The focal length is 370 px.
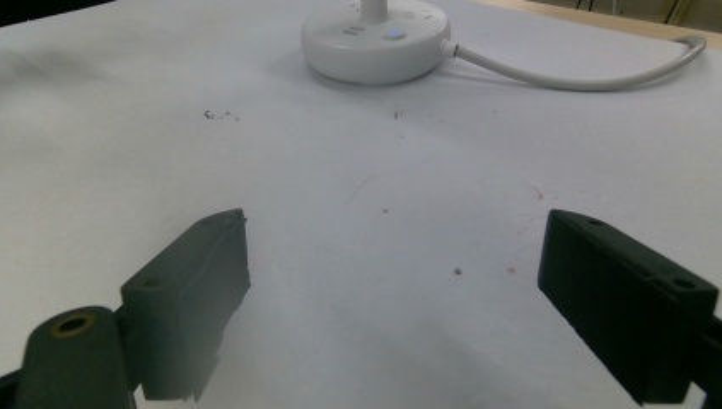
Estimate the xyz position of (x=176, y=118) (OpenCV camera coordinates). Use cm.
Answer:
(-12.9, -6.0, 25.8)

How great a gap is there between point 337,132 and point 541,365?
16.6 centimetres

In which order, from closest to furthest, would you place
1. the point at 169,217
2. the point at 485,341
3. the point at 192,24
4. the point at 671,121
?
1. the point at 485,341
2. the point at 169,217
3. the point at 671,121
4. the point at 192,24

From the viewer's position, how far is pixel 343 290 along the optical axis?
0.15m

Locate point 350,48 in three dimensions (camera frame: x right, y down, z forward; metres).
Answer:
(-0.007, -0.107, 0.253)

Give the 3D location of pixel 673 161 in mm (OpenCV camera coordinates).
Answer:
(165, -23, 195)

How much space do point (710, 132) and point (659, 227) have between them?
0.308 ft

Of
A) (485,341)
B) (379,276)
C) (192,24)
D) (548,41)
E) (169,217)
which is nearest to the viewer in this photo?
(485,341)

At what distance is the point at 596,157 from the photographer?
201 millimetres

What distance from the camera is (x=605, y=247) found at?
0.229 feet

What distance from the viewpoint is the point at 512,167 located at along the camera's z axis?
0.653ft

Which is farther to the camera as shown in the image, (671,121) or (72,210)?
(671,121)

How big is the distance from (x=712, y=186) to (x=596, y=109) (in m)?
0.08

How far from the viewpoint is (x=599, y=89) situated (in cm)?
24.8

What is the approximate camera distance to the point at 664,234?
162 millimetres

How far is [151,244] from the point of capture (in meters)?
0.18

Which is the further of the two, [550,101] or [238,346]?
[550,101]

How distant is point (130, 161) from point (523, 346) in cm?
23.3

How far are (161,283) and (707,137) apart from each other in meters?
0.27

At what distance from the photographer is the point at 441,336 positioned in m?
0.14

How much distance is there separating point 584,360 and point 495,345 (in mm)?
29

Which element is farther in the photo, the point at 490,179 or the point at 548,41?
the point at 548,41

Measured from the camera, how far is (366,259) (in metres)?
0.16
